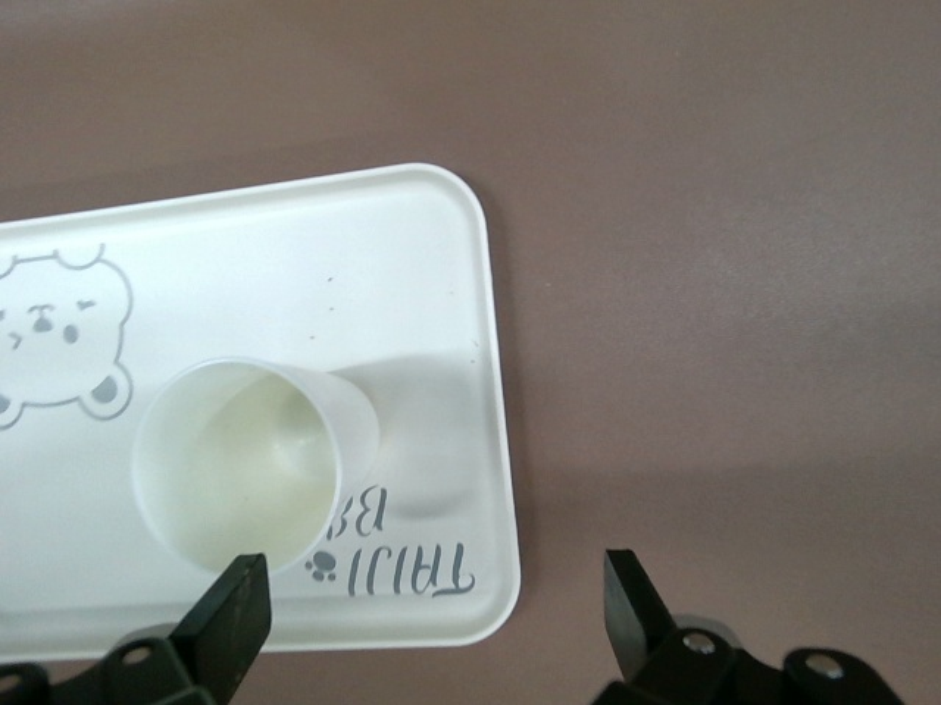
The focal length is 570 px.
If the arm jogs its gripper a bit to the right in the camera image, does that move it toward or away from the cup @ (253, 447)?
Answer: away from
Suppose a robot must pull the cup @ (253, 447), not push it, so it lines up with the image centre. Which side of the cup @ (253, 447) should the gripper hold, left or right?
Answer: right
